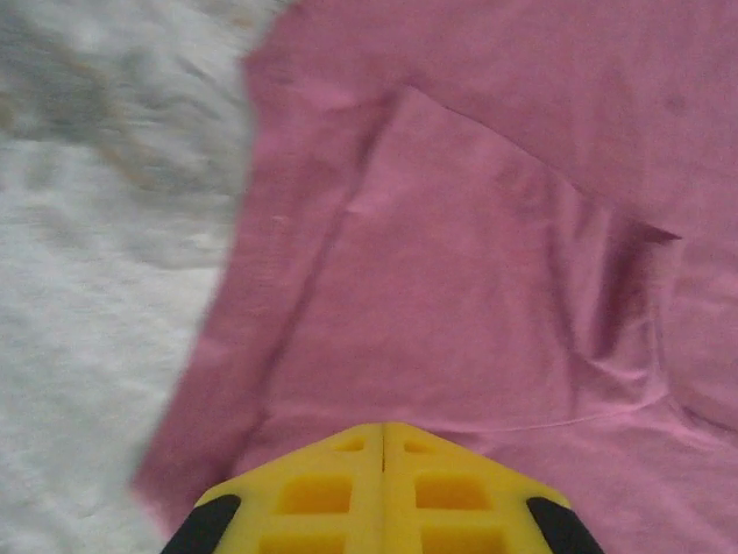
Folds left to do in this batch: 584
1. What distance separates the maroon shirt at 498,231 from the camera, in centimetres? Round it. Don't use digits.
twenty-two centimetres
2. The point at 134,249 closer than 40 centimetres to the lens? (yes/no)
yes
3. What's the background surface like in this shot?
It's a pale, whitish-grey surface with some darker, blotchy patches.
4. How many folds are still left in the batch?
584 folds
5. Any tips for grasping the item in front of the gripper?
Pinch a raised fold or edge gently and lift slowly so the thin fabric doesn't bunch up.
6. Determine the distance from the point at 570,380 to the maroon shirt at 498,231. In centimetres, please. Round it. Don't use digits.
eight centimetres
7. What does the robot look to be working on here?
Handling or folding a garment
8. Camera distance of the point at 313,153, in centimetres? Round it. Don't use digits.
twenty-one centimetres
